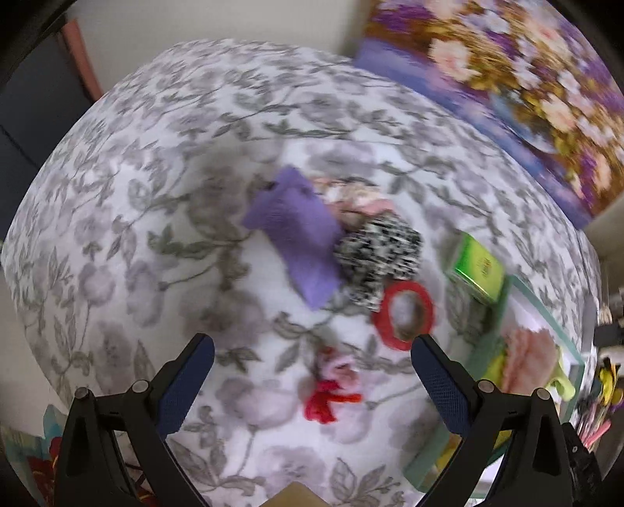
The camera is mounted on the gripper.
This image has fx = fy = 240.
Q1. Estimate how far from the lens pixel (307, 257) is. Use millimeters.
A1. It's 169 millimeters away.

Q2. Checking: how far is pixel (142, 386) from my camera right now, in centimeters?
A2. Maybe 6.2 centimeters.

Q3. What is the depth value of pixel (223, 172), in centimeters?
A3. 21.9 centimeters.

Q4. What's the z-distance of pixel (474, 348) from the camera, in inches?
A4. Looks like 7.4 inches.

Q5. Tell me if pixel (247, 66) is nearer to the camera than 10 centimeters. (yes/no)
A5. no

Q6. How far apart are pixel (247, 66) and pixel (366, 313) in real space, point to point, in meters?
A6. Straight line: 0.415 meters.

